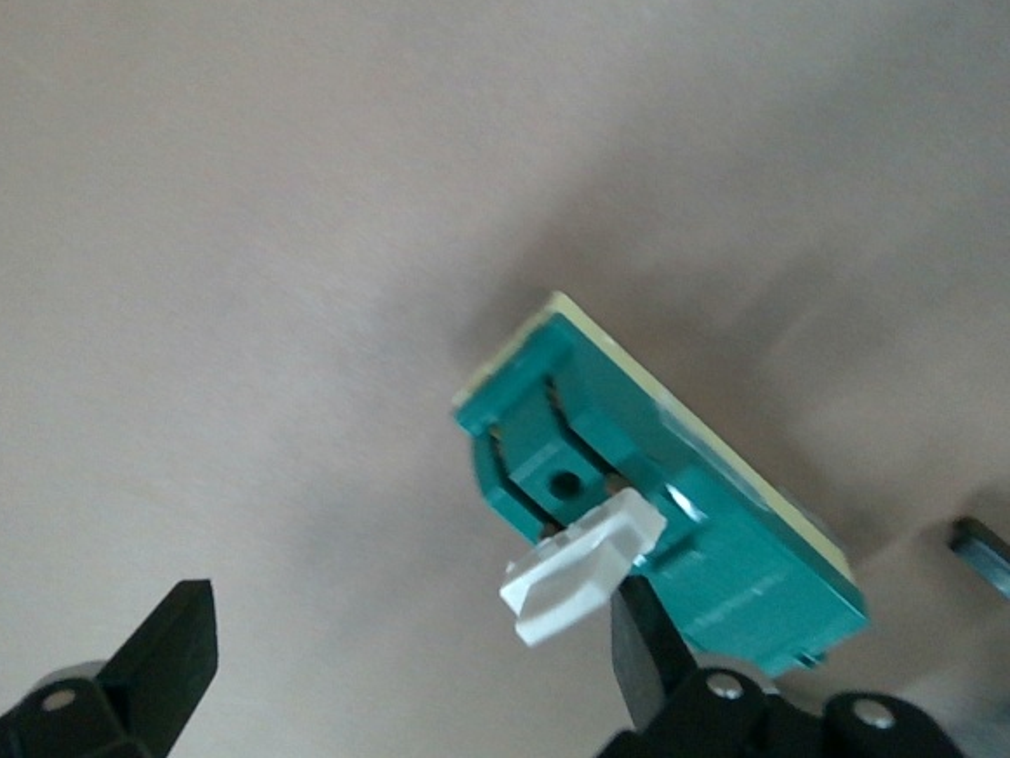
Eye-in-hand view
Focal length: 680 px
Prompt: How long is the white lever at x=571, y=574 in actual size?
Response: 4.1 centimetres

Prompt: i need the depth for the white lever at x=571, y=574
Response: 15.0 centimetres

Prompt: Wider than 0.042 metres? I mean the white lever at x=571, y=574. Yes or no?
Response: No

